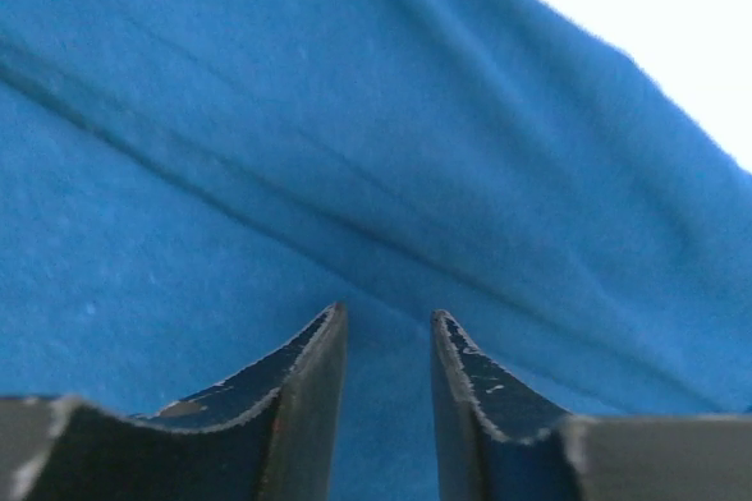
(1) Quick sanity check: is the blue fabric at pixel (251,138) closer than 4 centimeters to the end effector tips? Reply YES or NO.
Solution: NO.
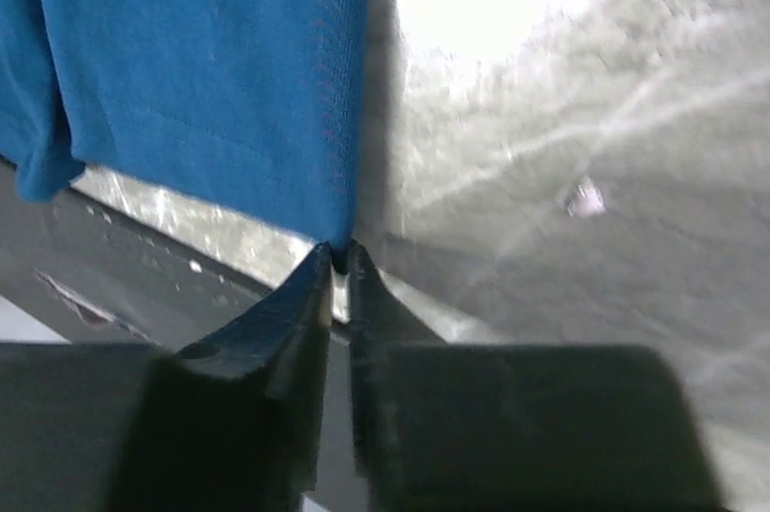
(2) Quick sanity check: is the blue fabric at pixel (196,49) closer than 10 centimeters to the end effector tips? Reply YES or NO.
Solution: YES.
